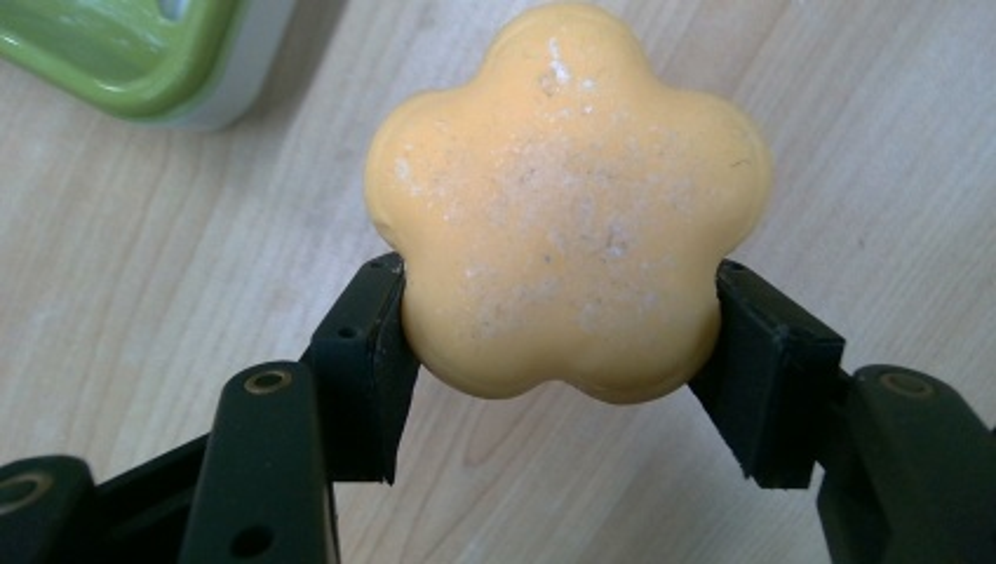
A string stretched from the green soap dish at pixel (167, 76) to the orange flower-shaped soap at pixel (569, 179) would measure 4.0 in.
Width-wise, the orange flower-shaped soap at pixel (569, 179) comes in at 2.3 in.
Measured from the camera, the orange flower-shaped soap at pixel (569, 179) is 2.7 in away.
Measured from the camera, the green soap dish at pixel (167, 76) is 4.5 in away.
